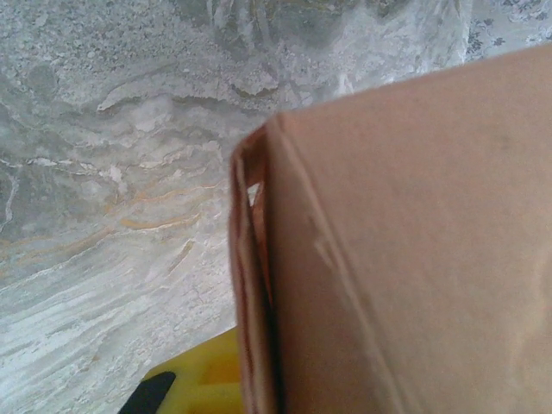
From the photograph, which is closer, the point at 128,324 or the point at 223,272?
the point at 128,324

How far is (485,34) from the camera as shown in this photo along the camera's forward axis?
49.6 cm

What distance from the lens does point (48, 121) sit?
0.487 ft

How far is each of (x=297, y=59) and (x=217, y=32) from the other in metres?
0.070

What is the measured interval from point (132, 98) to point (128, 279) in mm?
104

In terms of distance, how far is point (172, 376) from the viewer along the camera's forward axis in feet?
0.200

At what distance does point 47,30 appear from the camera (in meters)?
0.138

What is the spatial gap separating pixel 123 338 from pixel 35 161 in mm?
121

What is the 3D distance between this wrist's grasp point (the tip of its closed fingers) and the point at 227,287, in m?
0.179

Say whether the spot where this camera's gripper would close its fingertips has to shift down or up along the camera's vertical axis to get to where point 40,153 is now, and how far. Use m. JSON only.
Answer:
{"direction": "up", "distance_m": 0.059}

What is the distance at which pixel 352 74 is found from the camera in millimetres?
294

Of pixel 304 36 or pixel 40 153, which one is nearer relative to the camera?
pixel 40 153

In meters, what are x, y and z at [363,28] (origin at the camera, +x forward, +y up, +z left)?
(0.285, 0.151, -0.071)

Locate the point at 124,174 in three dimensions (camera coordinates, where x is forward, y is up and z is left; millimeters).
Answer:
(180, 18, 83)

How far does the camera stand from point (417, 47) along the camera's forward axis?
14.20 inches

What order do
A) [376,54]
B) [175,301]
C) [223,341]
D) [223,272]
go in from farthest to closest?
[376,54], [223,272], [175,301], [223,341]

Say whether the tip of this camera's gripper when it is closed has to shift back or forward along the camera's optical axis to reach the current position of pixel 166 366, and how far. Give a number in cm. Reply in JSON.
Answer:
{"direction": "back", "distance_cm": 2.9}

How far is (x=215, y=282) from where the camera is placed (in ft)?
0.832

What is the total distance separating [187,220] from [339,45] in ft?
0.597

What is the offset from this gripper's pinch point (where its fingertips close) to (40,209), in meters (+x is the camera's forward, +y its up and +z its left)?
(0.064, 0.034, 0.113)

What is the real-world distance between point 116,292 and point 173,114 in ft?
0.358

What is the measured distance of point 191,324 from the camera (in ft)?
0.818

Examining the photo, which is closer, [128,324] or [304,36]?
[128,324]

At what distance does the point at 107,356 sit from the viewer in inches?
8.14

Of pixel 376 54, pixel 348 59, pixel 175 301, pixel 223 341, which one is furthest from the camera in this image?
pixel 376 54

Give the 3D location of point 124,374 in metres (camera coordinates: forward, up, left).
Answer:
(0.220, -0.110, 0.102)
